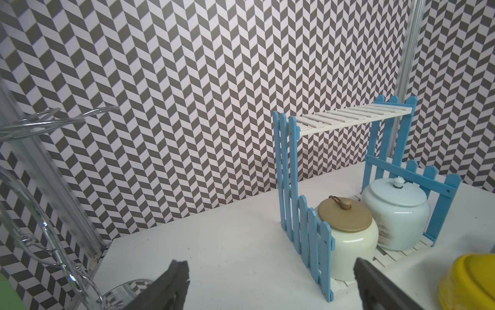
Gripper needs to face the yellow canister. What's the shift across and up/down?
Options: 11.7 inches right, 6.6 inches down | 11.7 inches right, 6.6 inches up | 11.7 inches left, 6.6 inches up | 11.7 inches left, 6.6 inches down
11.7 inches right, 6.6 inches down

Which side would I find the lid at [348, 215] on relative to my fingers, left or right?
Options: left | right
right

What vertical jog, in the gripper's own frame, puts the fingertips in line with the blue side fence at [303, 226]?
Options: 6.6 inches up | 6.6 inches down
6.6 inches down

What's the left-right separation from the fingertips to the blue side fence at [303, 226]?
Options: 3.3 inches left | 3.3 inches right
3.3 inches right

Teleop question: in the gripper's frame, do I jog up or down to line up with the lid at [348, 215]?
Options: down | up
down

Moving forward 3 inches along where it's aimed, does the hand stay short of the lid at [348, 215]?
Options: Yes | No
Yes

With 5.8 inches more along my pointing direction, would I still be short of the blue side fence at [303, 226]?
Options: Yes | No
Yes

